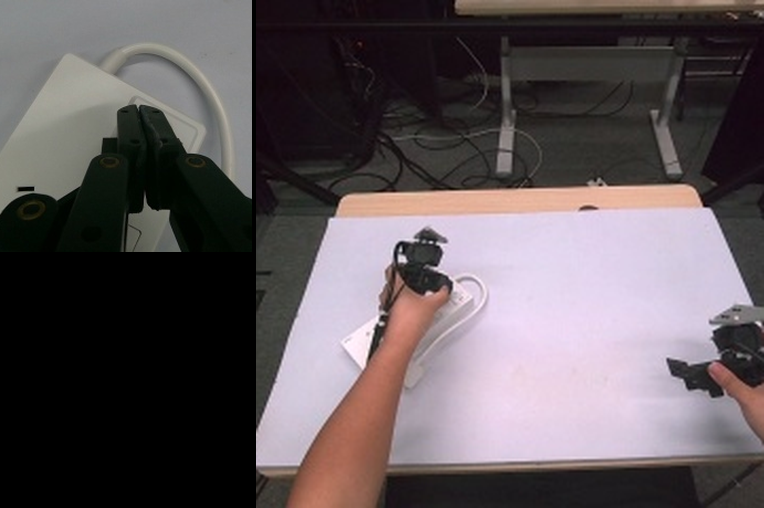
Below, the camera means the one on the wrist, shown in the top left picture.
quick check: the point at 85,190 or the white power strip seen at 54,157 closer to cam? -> The point at 85,190.
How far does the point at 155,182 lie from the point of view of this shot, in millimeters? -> 80 millimeters.
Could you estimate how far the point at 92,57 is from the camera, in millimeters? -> 151 millimeters.
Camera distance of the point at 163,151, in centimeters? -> 7.7 centimeters.
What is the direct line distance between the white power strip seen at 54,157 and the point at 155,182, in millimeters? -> 54 millimeters.
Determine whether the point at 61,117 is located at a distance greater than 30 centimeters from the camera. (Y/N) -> N.
